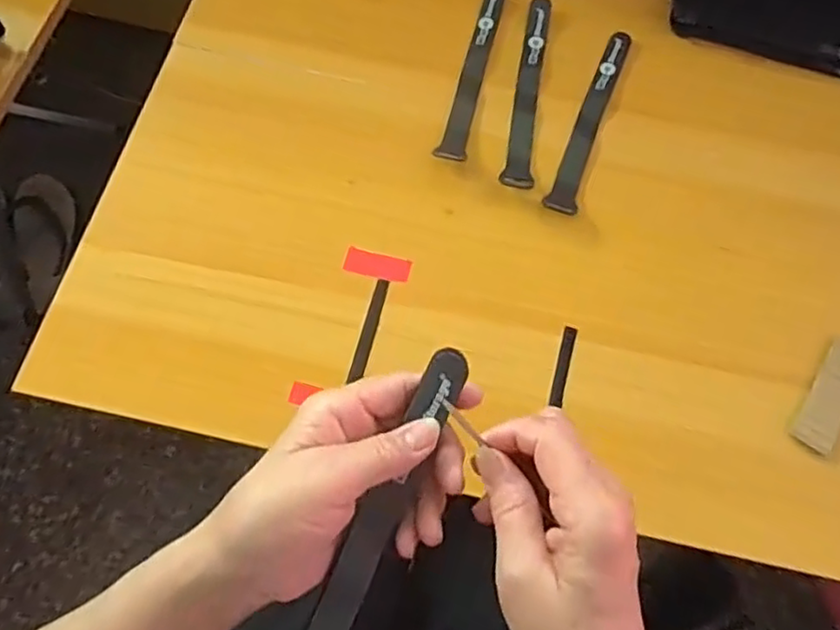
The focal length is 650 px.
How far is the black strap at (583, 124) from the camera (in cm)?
53.8
